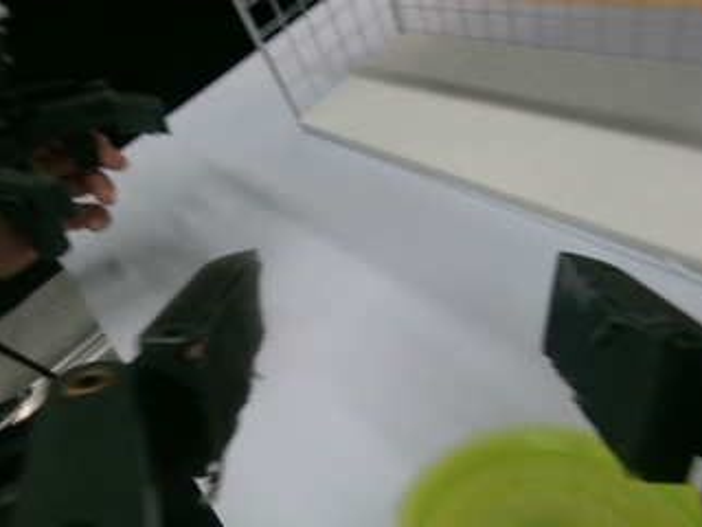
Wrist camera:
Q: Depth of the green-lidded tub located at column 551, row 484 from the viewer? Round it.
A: The depth is 0.16 m.
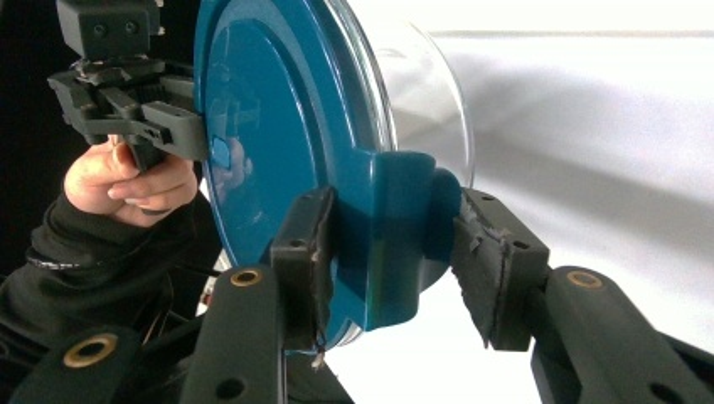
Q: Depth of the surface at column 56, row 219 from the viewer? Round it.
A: The depth is 0.30 m.
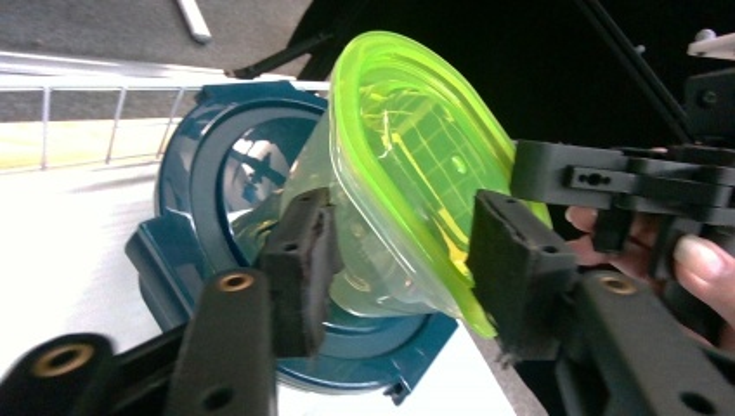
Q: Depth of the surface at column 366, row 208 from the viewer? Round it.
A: The depth is 0.09 m.
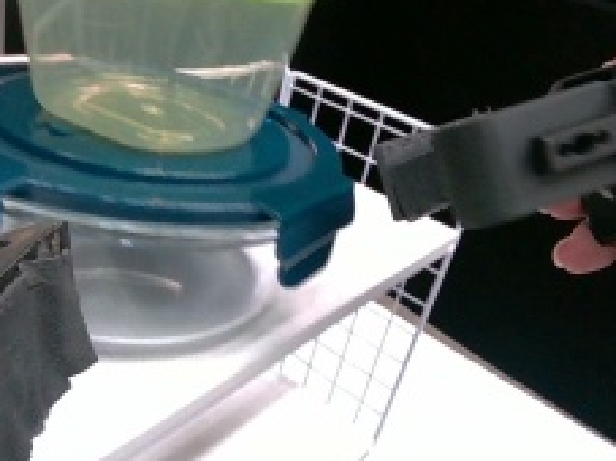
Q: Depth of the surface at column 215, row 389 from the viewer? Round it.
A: The depth is 0.20 m.
